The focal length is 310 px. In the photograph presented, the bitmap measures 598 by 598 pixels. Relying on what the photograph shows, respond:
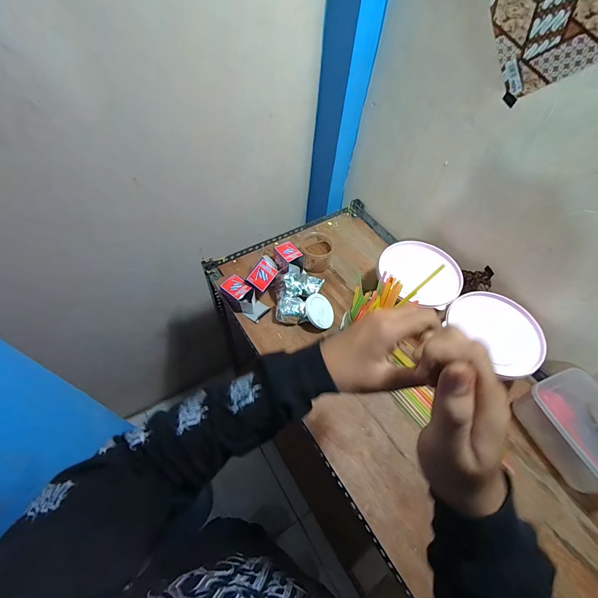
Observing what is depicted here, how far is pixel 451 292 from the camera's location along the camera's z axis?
0.686 m

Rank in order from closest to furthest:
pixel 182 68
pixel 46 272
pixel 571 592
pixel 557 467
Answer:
pixel 571 592 → pixel 557 467 → pixel 182 68 → pixel 46 272

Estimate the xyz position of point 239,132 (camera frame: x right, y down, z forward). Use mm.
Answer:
(-153, -426, 788)

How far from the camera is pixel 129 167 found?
734 mm

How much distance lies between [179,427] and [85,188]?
2.150ft

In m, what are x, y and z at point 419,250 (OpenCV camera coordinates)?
(0.289, -0.116, 0.741)

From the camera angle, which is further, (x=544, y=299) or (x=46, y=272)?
(x=46, y=272)

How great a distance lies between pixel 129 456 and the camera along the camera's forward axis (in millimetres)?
324

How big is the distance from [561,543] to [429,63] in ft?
2.982

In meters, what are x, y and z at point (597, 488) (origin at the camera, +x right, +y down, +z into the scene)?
(0.519, 0.329, 0.537)

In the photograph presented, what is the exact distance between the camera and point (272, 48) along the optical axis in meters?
0.695

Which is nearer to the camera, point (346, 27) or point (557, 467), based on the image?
point (557, 467)

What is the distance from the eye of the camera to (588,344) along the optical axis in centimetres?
59.3

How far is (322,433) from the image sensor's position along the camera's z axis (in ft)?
1.988

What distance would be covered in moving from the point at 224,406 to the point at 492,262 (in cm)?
65.8

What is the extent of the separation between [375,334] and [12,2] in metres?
0.714

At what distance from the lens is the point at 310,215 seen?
110.2 cm

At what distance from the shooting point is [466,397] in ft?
0.636

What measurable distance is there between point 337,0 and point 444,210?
500 millimetres

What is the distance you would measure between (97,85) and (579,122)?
2.772ft

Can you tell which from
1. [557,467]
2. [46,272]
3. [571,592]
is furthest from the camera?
[46,272]

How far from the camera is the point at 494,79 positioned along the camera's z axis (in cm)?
53.8
